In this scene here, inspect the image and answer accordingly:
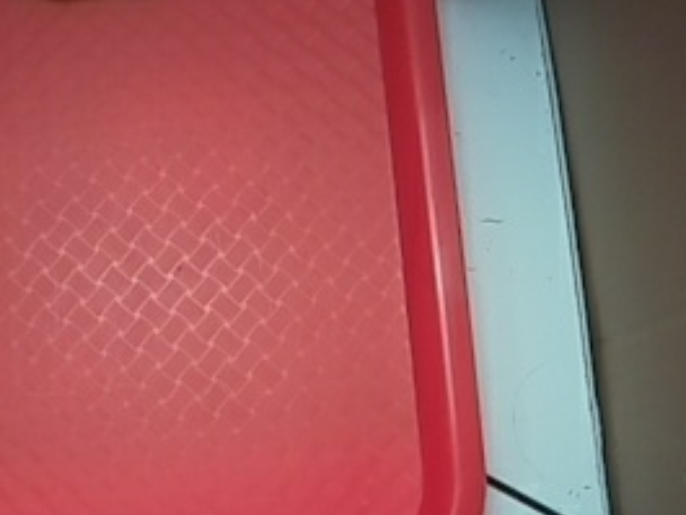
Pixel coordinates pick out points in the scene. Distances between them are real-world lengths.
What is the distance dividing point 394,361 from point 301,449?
1.79 inches

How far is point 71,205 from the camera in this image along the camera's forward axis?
0.308 m

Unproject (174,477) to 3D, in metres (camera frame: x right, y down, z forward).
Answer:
(-0.059, 0.076, 0.290)

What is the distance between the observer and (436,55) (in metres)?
0.317

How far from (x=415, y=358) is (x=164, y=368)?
89mm

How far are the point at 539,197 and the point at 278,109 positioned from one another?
99 mm

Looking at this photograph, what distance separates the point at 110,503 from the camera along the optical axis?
0.939ft

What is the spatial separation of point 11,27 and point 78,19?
0.082 feet

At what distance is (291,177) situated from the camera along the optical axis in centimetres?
31.7

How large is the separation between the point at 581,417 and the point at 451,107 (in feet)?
0.395

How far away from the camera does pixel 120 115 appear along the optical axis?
31.7cm

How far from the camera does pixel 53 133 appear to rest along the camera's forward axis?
31.3 centimetres

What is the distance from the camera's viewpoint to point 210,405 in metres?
0.297

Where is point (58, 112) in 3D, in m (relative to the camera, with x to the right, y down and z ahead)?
(-0.103, -0.054, 0.315)

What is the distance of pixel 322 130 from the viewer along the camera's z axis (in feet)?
1.056

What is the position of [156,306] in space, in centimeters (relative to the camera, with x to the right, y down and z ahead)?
(-6.6, 1.6, 30.3)

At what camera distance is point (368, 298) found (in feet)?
1.016

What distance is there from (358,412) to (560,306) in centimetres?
8.1
